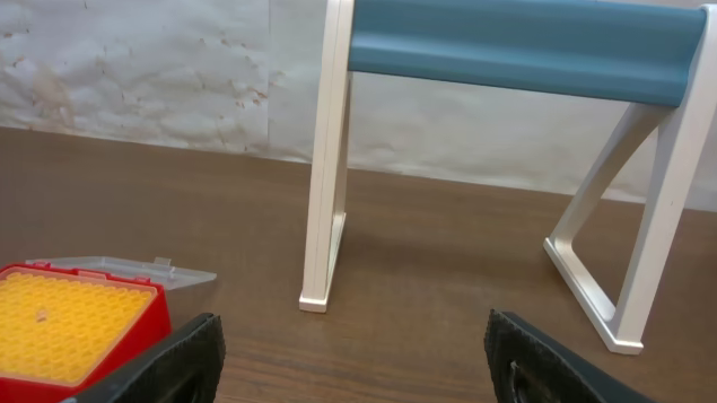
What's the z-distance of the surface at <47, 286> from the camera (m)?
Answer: 0.265m
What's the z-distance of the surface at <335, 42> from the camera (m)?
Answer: 0.288m
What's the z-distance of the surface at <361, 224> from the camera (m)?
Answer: 0.492m
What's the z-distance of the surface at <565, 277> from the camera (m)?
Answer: 0.420m
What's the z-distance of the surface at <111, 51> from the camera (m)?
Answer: 0.596m
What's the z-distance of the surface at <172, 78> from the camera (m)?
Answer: 0.606m
